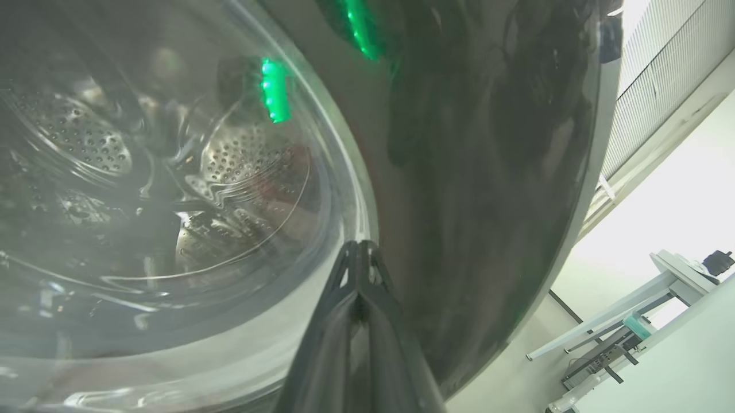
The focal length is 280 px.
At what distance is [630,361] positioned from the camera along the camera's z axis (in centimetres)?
107.5

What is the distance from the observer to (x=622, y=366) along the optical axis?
1.086m

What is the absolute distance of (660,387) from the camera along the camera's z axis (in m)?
0.970

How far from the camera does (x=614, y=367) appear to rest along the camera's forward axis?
1.113m

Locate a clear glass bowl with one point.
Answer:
(173, 172)

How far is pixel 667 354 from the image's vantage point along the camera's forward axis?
989 millimetres

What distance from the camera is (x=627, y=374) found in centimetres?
105.9
